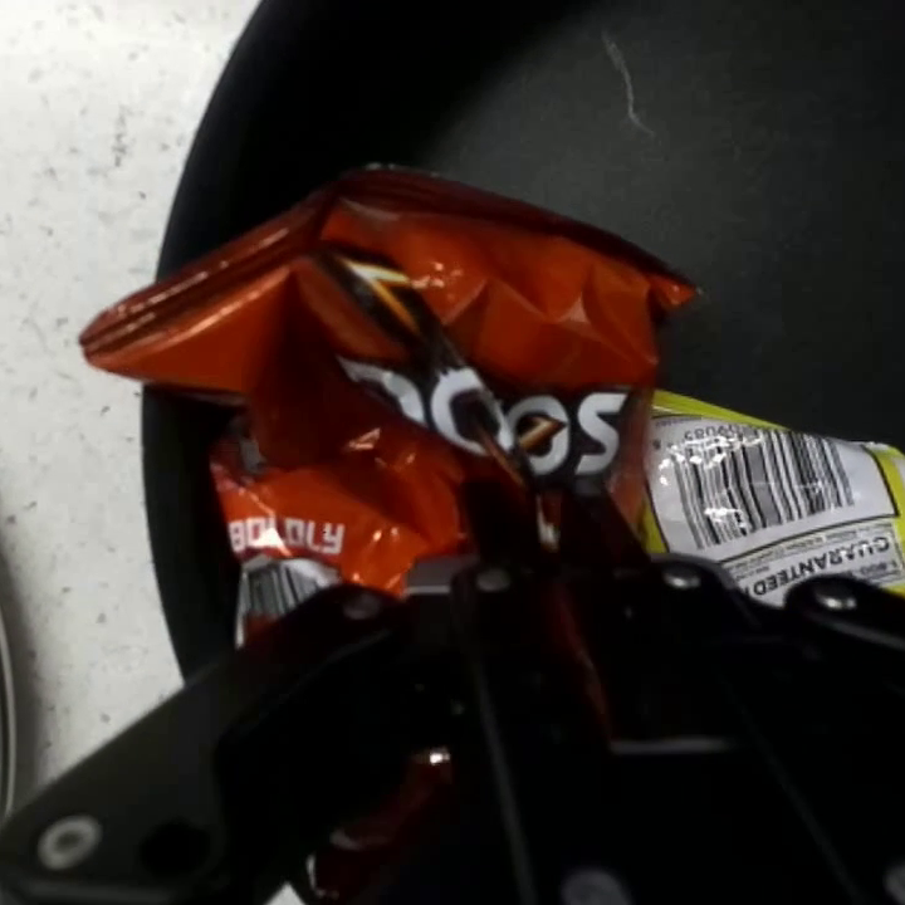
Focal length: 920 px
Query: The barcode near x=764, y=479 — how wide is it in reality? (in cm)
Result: around 1.9 cm
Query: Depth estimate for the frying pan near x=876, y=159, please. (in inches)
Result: around 8.1 in
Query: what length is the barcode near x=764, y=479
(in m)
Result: around 0.031 m
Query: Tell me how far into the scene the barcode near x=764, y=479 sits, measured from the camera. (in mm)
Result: around 179 mm
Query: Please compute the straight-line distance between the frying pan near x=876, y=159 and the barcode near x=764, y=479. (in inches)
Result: around 3.3 in
